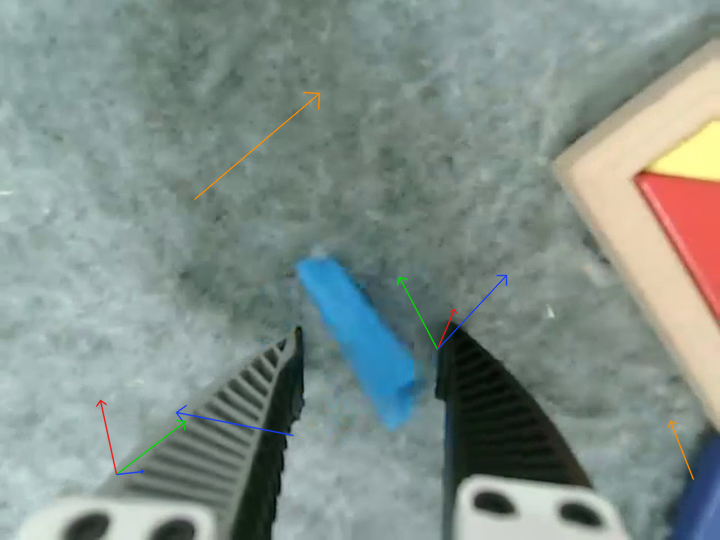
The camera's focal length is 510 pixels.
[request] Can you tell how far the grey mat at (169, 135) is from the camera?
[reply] Approximately 111 millimetres.
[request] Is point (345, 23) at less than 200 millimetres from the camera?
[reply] Yep.
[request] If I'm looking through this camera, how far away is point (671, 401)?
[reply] The camera is 132 millimetres from point (671, 401).
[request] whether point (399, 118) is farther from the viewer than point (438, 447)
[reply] Nope.
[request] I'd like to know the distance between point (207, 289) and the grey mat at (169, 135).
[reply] Approximately 36 millimetres.
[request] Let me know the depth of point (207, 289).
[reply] Looks like 123 millimetres.
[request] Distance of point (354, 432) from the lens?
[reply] The camera is 133 millimetres from point (354, 432).
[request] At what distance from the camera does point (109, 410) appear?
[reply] 133 millimetres.
